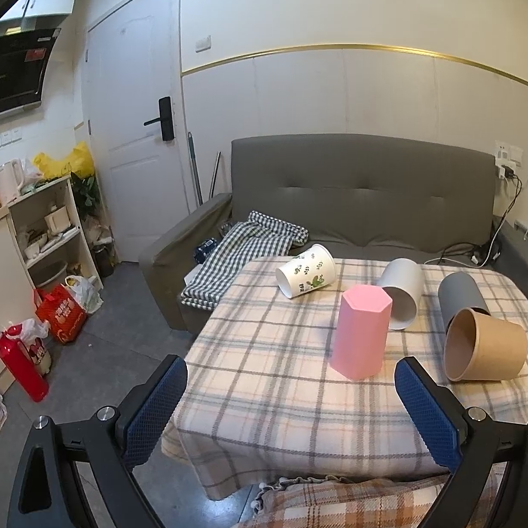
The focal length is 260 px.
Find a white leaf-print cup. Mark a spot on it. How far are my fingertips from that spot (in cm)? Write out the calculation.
Where the fingertips would meet: pixel (289, 353), depth ≈ 13.1 cm
White leaf-print cup: pixel (306, 277), depth ≈ 40.0 cm
Ahead = object depth - fingertip depth = 40.0 - 13.1 = 26.9 cm
Right of the fingertips ≈ 2.5 cm
Down from the fingertips ≈ -4.6 cm
Total distance = √(ahead² + right² + down²) = √(26.9² + 2.5² + (-4.6)²) = 27.4 cm
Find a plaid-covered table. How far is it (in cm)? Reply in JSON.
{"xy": [283, 403], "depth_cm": 26.2}
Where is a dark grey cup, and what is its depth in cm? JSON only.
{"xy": [461, 295], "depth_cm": 30.1}
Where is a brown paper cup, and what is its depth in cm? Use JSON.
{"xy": [486, 346], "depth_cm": 21.4}
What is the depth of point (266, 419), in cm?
24.5
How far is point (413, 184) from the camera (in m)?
0.898
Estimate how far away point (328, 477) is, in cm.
21.4
